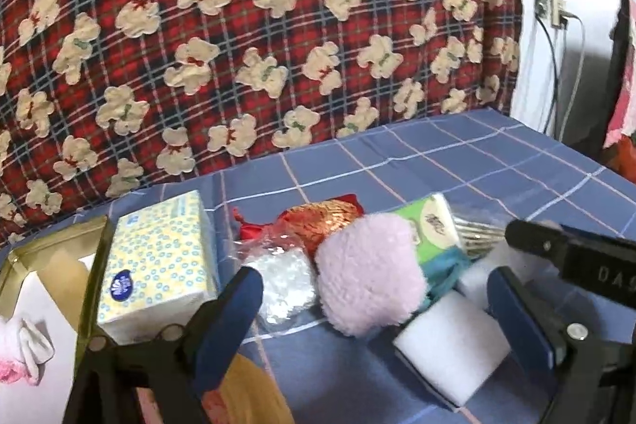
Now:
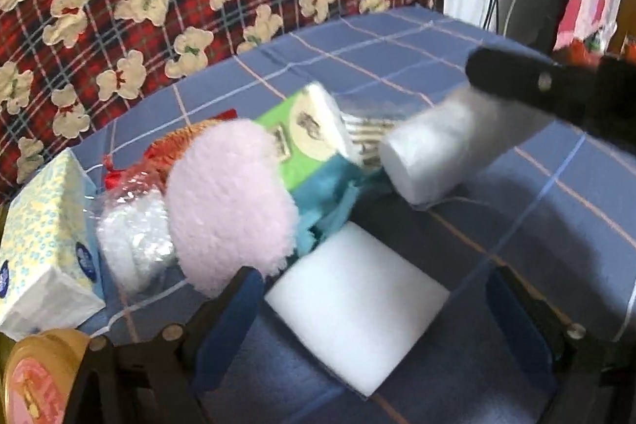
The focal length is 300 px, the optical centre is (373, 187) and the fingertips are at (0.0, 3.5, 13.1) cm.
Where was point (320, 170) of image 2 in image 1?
[440, 255]
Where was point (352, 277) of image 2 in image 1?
[454, 326]
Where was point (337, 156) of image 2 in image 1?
[454, 247]
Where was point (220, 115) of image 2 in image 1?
[343, 197]
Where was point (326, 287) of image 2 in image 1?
[441, 331]
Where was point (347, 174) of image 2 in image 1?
[457, 259]
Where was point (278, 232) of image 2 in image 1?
[417, 292]
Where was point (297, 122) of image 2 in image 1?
[426, 219]
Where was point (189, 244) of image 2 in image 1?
[340, 294]
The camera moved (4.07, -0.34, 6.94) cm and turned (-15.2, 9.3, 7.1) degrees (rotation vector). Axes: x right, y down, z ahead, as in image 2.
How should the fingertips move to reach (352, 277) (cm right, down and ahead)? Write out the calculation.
Match in image 1: (454, 326)
Lens distortion: too large to triangulate
Depth ≈ 11.4 cm
Right of the camera = (x − centre x) × depth / focal length = (352 − 373) × 11.4 / 300 = -0.8 cm
Down from the camera = (y − centre y) × depth / focal length = (277 − 187) × 11.4 / 300 = 3.4 cm
From the fingertips = (right, down, depth) − fingertips = (-0.8, 3.4, 11.4) − (0.0, 3.5, 13.1) = (-0.8, -0.1, -1.7) cm
Between the fingers? yes
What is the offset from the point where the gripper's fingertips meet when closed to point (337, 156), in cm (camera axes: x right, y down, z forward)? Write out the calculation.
Match in image 1: (454, 247)
Lens distortion: too large to triangulate
Depth ≈ 13.7 cm
Right of the camera = (x − centre x) × depth / focal length = (337 − 373) × 13.7 / 300 = -1.6 cm
Down from the camera = (y − centre y) × depth / focal length = (156 − 187) × 13.7 / 300 = -1.4 cm
From the fingertips = (right, down, depth) − fingertips = (-1.6, -1.4, 13.7) − (0.0, 3.5, 13.1) = (-1.6, -4.9, 0.6) cm
Between the fingers? no
